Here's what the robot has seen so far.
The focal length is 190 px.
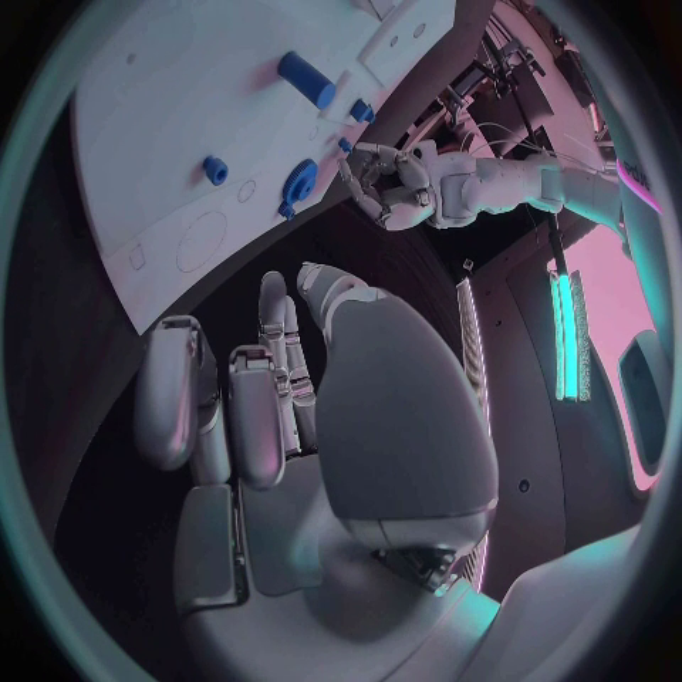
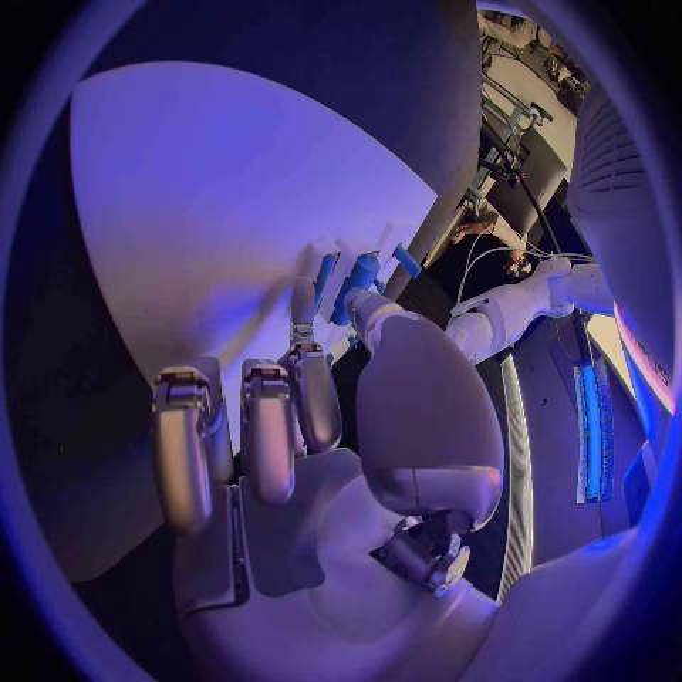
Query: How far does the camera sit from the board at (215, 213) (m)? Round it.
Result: 0.06 m
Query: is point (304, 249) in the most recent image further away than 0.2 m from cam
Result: No
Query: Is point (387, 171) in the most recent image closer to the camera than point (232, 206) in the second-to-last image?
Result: Yes
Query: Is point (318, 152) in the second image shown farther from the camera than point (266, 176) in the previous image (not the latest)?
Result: No
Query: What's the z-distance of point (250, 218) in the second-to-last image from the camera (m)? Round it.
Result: 0.20 m
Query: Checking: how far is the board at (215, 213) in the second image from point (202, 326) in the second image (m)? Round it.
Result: 0.05 m
